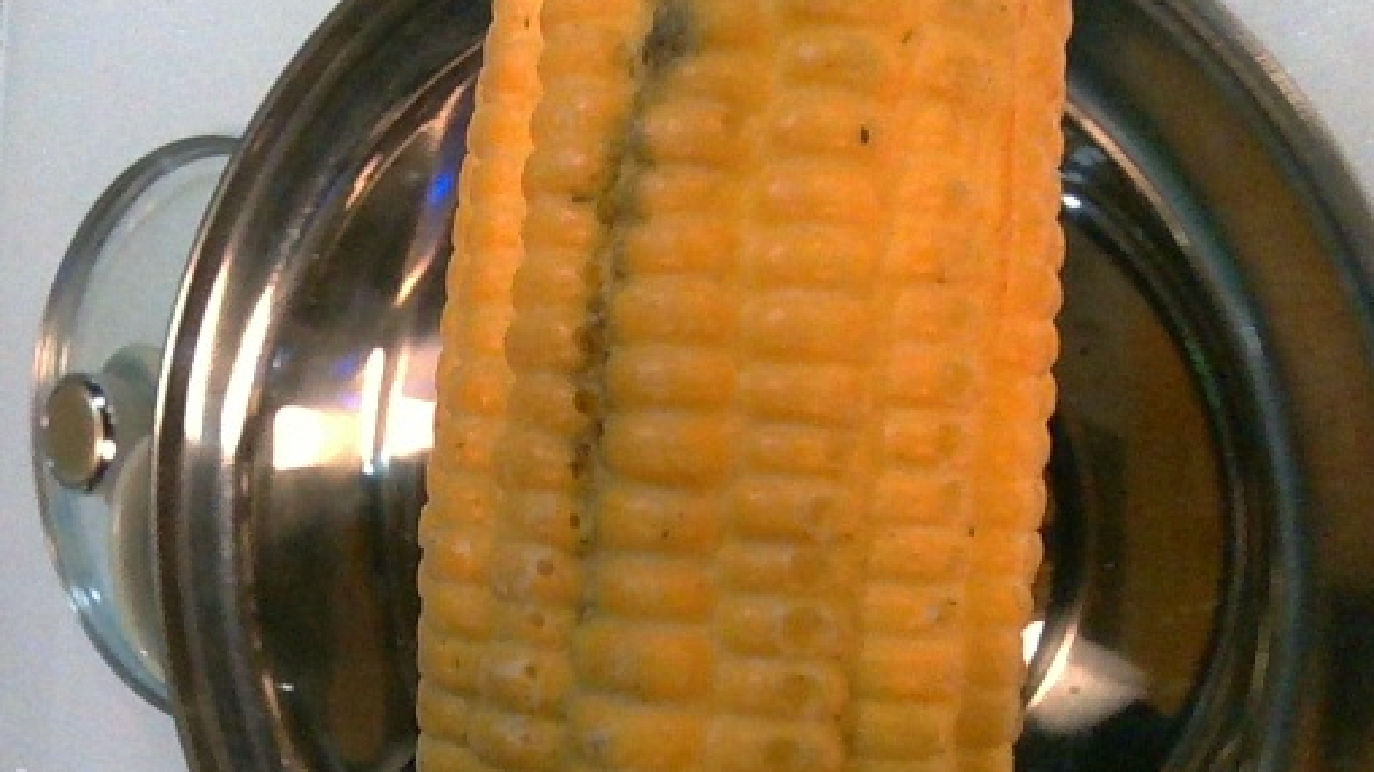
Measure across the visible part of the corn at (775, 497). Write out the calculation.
Actual size ≈ 4.2 cm
Opposite edges: (430, 480), (1039, 510)
Size in pixels = √((1039 - 430)² + (510 - 480)²) = 610 px
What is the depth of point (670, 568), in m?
0.07
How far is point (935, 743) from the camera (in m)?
0.07
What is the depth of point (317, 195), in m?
0.23
